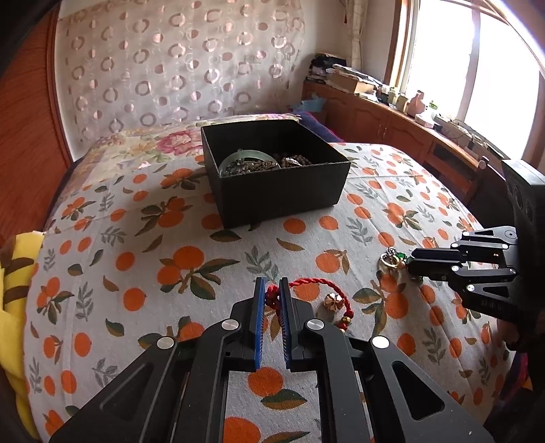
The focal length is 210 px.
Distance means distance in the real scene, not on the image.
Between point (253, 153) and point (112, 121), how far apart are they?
203.6cm

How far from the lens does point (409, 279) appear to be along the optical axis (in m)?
0.164

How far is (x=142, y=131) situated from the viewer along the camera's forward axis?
100.8 cm

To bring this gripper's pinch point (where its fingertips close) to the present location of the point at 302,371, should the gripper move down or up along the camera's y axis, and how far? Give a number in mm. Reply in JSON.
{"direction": "down", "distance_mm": 17}

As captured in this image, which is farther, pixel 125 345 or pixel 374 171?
pixel 374 171

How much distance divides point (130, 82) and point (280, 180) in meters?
2.015

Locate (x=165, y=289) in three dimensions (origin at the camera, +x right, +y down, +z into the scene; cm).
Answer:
(-8.2, 4.4, 14.1)

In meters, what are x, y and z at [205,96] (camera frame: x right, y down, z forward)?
(-0.623, -1.262, 1.587)

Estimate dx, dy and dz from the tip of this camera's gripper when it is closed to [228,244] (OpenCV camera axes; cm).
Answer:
(-3.7, -2.4, 4.7)

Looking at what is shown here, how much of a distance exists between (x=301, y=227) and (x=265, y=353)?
0.119 meters

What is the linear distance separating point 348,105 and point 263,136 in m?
1.634

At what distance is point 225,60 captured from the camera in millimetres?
1388

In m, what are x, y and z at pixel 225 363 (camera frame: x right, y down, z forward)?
(-0.017, 0.049, 0.065)

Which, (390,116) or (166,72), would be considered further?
(166,72)

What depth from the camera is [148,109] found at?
1418mm

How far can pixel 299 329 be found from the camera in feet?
0.254

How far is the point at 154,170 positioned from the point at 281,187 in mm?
193

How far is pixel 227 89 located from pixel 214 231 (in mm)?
2000

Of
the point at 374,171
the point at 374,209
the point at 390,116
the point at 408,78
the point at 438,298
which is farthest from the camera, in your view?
the point at 408,78

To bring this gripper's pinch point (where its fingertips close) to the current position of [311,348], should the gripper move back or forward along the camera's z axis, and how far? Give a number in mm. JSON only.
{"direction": "back", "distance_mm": 62}

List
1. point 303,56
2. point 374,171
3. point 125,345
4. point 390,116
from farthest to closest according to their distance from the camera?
point 303,56, point 390,116, point 374,171, point 125,345

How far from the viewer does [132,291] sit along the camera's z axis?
0.135m

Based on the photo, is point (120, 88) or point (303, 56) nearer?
point (120, 88)

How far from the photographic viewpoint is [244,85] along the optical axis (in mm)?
1638

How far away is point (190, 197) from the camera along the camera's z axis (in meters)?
0.216

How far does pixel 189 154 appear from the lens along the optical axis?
83.6 cm

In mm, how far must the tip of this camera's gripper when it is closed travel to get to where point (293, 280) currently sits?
32
